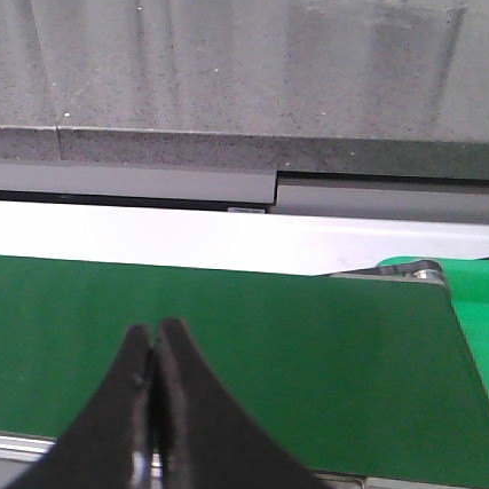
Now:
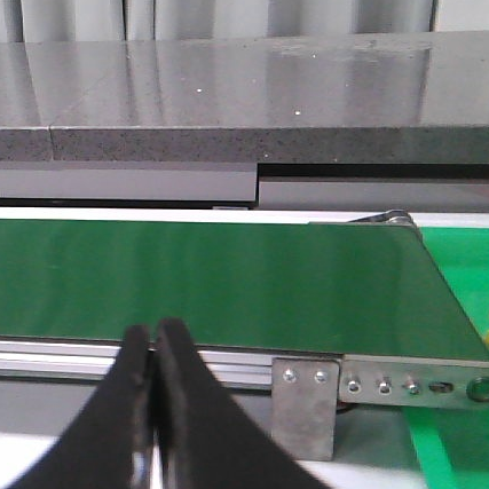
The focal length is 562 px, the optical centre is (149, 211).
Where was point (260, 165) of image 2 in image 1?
[280, 172]
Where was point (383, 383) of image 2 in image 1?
out of view
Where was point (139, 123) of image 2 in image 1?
[152, 123]
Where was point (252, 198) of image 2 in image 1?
[270, 200]
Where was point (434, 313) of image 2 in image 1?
[460, 418]
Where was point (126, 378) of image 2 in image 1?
on the gripper
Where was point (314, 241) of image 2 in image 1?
[337, 302]
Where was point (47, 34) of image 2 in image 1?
out of view
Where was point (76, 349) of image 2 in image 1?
hidden
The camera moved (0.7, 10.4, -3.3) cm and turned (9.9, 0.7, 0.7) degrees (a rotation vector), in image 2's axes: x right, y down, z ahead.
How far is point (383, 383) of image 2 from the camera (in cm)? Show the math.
In image 1: out of view, so can't triangulate
Estimated depth ≈ 28.7 cm
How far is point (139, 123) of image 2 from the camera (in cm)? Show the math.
In image 1: (152, 123)
Lens distortion: small
Corrected for the turn = (152, 123) rotated by (-9.9, -0.7, -0.7) degrees = (145, 221)
Parallax in y = 221 - 123 = 98 px
Pixels from centre = 221 - 211 = 10 px
Depth = (focal length * move down - pixels from centre * move ahead) / parallax = (562 * 10.4 - 10 * (-3.3)) / 98 = (5844.8 - (-33)) / 98 = 5877.8 / 98 = 60.0 cm
